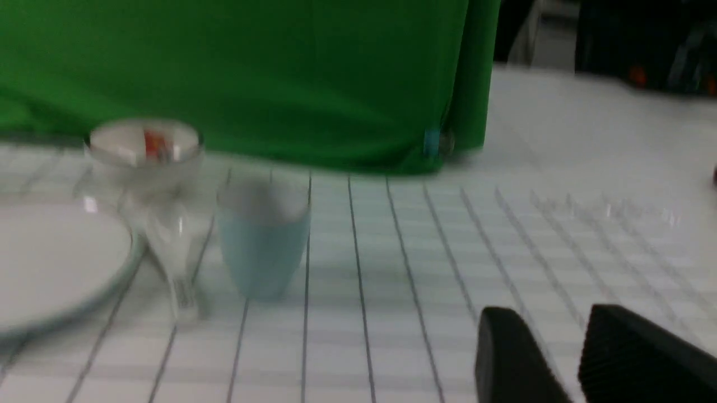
what is distance of the plate located at (x=56, y=263) to the camera
Approximately 41.3 cm
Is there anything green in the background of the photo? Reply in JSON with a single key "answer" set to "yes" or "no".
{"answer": "yes"}
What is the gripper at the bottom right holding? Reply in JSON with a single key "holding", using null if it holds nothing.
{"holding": null}
Is it more than 200 cm from the camera to the surface at (x=622, y=47)? Answer yes or no.
No
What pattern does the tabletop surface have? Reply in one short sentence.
It is pale with thin dark lines running across it like stripes.
Camera distance of the cup located at (x=264, y=245)?
Approximately 37.9 cm
Which one is more in the foreground, the surface at (x=334, y=215) or the surface at (x=292, y=200)?
The surface at (x=292, y=200)
